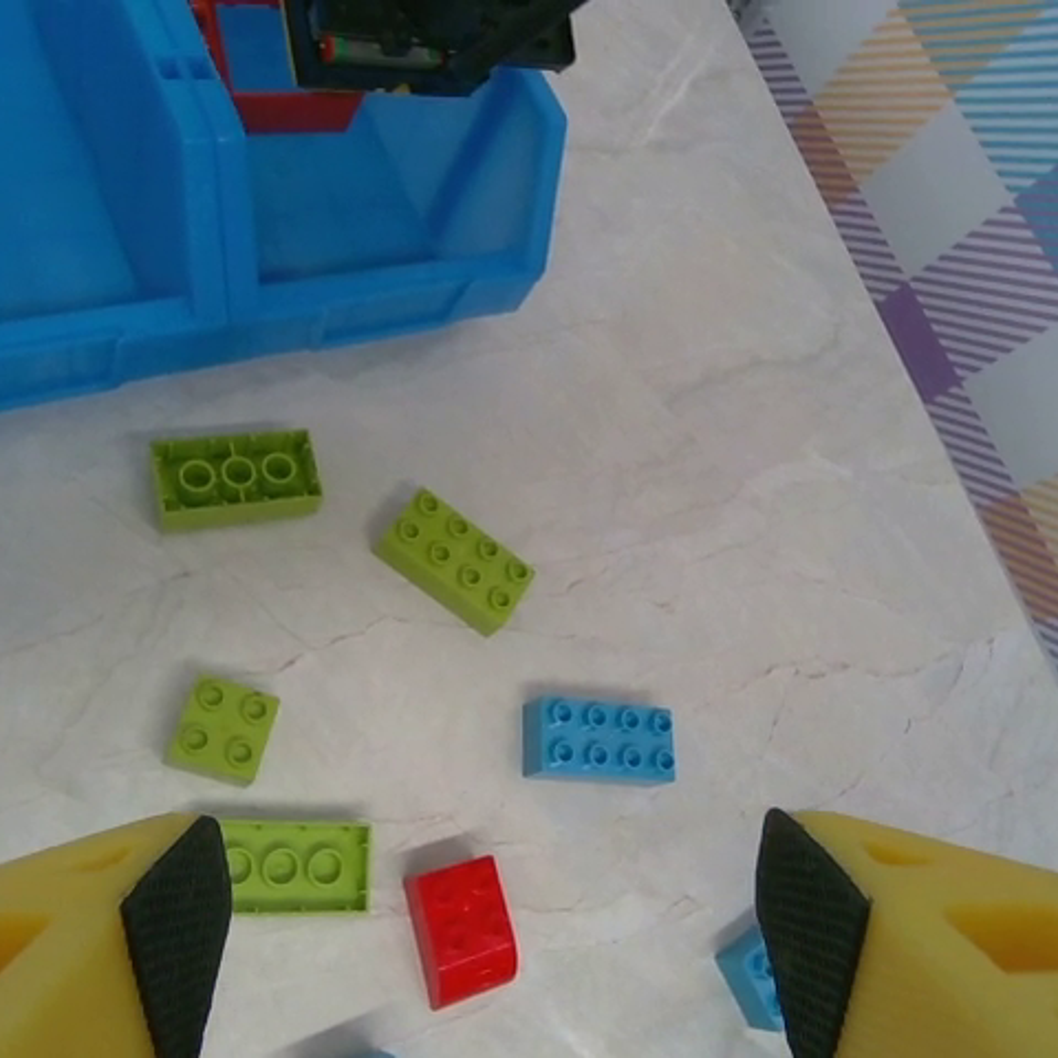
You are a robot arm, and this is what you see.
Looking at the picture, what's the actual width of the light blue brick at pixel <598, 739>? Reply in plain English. Somewhere near 0.033 m.
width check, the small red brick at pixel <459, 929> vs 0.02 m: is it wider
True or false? true
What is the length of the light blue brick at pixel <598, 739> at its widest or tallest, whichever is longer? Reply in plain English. It's about 0.067 m long.
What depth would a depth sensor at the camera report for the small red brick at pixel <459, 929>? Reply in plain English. The small red brick at pixel <459, 929> sits about 0.311 m away.
